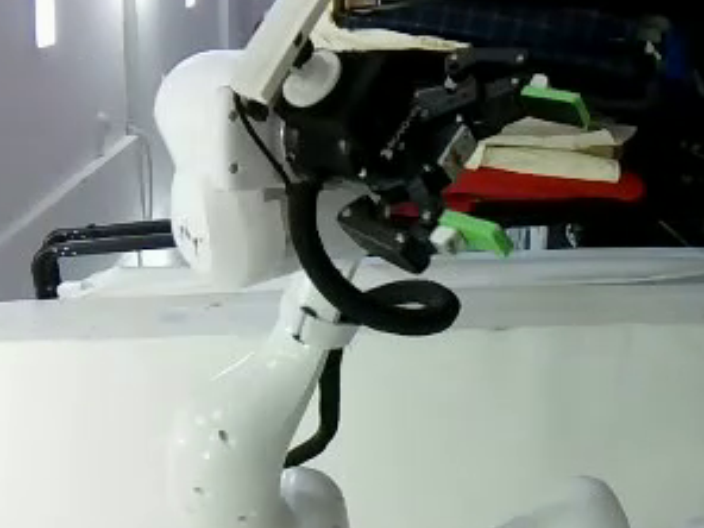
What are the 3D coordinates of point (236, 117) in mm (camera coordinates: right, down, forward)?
(-74, -92, 542)

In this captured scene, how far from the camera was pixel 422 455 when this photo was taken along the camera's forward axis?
1.870 metres

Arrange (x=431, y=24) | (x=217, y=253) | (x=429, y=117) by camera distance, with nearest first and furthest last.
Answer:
(x=429, y=117) < (x=217, y=253) < (x=431, y=24)

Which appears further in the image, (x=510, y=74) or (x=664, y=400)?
(x=664, y=400)

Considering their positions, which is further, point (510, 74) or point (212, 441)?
point (212, 441)

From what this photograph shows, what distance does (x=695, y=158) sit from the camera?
2559mm

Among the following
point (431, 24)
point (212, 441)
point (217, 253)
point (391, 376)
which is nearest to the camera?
point (217, 253)

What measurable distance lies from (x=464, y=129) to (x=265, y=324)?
1.419m

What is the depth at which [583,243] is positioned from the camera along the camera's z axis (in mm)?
2376

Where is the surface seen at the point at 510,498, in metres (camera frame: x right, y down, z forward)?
(0.353, 0.533, 1.897)

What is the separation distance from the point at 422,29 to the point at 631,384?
2.874ft

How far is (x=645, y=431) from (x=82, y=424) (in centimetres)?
127.6

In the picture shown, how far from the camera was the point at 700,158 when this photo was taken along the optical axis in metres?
2.569

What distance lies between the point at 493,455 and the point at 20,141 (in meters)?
1.823

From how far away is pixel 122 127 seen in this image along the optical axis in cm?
371.2

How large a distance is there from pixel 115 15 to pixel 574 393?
274.2cm

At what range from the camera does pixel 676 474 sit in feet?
6.132

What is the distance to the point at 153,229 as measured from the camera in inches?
81.79

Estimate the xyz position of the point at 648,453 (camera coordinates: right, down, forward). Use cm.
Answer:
(66.8, 42.8, 185.3)

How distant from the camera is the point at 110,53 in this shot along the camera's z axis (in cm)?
355.1

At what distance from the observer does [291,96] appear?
503 mm

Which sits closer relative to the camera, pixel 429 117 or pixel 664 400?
pixel 429 117

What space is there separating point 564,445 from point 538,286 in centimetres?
38.1
